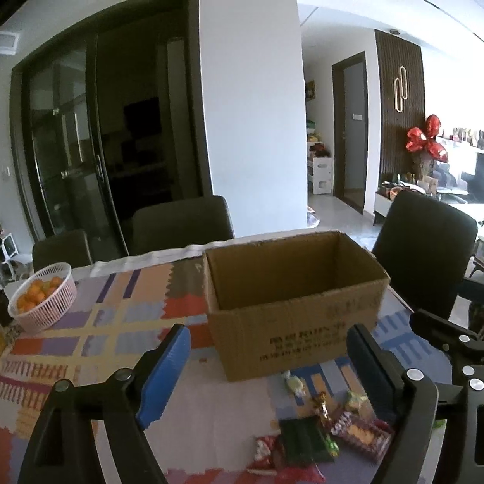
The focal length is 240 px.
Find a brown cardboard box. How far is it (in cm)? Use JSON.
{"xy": [272, 329], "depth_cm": 27.4}
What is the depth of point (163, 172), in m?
1.46
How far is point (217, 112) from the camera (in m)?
1.14
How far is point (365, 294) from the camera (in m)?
0.28
